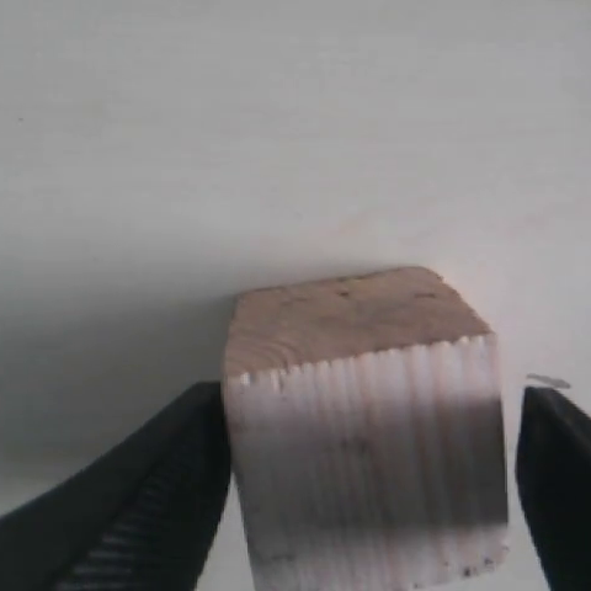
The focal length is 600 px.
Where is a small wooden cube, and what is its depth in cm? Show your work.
Location: (362, 393)
Edge pixels: (232, 443), (502, 420)
Size in the image = sqrt((502 - 232)**2 + (443 - 420)**2) = 271 px
Physical size ~ 4.8 cm
Distance from the camera = focal length * physical size / size in the image = 600 * 4.8 / 271 = 10.6 cm
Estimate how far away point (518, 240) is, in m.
0.16
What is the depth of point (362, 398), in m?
0.10
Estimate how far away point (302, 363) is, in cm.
10.2
